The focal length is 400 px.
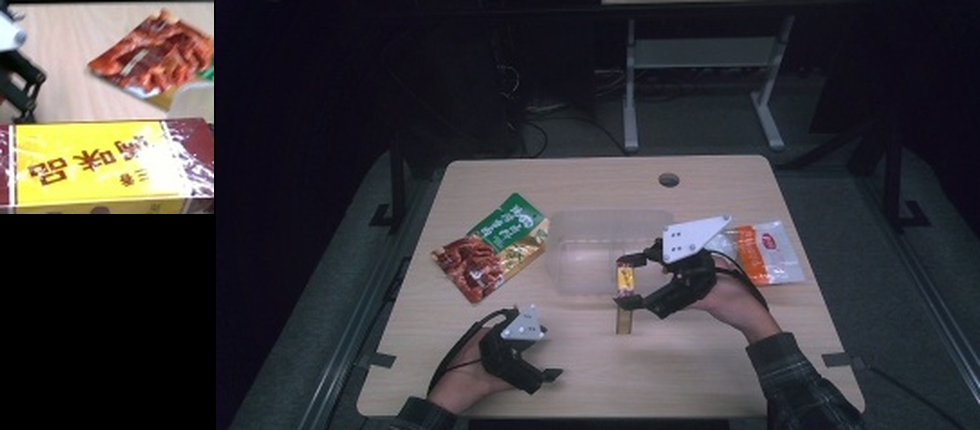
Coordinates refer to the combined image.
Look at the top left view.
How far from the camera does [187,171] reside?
3.20 inches

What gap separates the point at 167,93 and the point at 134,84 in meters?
0.033

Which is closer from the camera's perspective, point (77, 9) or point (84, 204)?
point (84, 204)

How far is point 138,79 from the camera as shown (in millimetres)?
407

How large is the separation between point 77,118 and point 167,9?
0.829ft

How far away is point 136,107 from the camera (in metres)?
0.383

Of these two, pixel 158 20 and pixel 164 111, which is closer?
pixel 164 111

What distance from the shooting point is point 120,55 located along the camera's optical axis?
43.6 centimetres

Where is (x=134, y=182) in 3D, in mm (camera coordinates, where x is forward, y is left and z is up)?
(77, -5, -14)

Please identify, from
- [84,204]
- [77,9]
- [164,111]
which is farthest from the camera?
[77,9]

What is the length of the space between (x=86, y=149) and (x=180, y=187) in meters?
0.019

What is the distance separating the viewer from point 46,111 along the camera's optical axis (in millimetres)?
364

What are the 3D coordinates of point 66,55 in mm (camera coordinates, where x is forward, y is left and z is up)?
(439, 47, 57)

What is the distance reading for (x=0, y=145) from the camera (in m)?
0.077

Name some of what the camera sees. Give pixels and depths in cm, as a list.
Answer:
- box (98,211): 7.5 cm

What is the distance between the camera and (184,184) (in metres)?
0.079

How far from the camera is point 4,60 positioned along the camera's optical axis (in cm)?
28.1

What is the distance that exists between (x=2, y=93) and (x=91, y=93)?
0.131 meters
